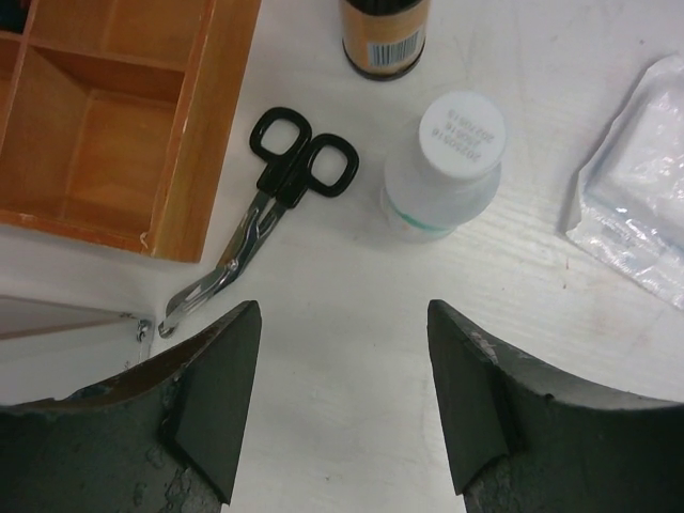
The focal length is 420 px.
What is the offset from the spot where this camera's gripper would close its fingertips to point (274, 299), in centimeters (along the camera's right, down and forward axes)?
(-3.8, 0.5, 8.0)

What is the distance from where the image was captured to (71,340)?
0.551 feet

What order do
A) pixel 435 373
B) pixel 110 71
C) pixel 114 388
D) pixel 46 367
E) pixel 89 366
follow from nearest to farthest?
pixel 114 388 → pixel 435 373 → pixel 46 367 → pixel 89 366 → pixel 110 71

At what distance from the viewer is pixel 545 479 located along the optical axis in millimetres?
63

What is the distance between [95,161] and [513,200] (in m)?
0.24

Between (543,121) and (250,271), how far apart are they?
180 mm

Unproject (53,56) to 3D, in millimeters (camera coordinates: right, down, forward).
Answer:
(-147, -99, 205)

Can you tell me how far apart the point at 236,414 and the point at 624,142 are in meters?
0.22

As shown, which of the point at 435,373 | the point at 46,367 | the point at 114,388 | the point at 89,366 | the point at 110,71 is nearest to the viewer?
the point at 114,388

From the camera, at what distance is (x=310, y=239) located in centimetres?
23.0

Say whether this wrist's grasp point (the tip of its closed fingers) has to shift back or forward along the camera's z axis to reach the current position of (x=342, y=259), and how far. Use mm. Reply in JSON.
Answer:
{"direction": "forward", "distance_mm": 78}

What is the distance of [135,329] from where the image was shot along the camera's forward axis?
0.21m

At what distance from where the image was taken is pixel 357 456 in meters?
0.22

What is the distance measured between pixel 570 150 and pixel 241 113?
0.18 meters

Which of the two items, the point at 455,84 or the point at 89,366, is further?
the point at 455,84

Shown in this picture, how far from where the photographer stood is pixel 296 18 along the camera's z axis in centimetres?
23.9

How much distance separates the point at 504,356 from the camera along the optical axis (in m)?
0.09

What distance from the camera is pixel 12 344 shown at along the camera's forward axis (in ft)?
0.46

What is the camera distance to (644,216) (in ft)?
0.70

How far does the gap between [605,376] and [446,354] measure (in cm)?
14.4

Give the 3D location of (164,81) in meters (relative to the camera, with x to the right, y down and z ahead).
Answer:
(-0.093, -0.088, 0.209)

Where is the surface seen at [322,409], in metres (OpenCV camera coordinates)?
(-0.014, 0.083, 0.223)

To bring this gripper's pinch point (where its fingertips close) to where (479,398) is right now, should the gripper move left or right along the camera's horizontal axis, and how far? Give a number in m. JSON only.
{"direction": "right", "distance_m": 0.031}

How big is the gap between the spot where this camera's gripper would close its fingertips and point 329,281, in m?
0.08

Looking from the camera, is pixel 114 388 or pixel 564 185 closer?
pixel 114 388

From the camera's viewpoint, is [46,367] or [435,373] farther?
[46,367]

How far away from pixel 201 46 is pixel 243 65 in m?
0.05
